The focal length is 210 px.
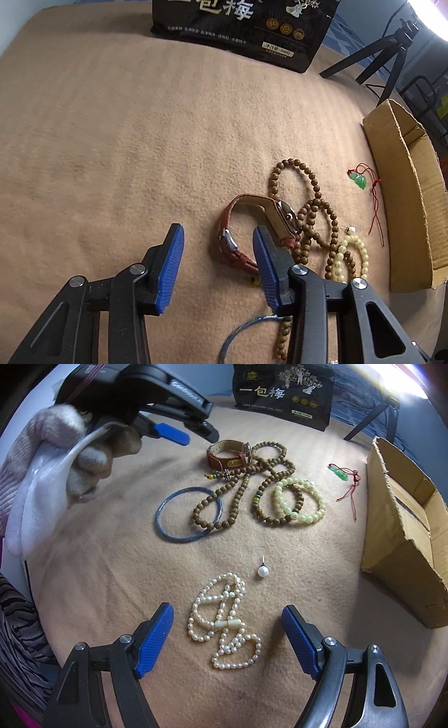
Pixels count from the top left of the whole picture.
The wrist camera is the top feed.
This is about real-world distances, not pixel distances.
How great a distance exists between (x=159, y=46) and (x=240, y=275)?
0.269m

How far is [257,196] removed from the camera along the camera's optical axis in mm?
155

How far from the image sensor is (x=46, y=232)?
0.372 ft

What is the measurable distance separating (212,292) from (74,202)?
125 mm

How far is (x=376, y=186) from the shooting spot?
223 millimetres

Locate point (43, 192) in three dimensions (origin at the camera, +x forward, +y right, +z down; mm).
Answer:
(123, -147, 9)

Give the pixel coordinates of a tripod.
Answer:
[381,55]

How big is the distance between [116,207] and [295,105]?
22.4cm

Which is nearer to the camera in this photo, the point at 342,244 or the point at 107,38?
the point at 342,244

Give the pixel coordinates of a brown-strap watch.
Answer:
(249, 227)

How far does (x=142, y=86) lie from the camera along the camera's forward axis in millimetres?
185

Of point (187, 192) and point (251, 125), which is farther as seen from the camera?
point (251, 125)

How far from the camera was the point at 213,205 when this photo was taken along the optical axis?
0.160 meters

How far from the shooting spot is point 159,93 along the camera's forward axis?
0.187 m

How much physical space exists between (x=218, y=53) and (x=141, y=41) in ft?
0.346

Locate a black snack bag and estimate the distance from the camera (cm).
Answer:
(243, 15), 20.5 cm

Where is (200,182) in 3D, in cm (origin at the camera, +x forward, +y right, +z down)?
(16.4, -1.9, 0.0)

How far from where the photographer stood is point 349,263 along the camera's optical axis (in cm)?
17.0

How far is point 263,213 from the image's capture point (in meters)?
0.168

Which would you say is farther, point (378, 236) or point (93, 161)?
point (378, 236)
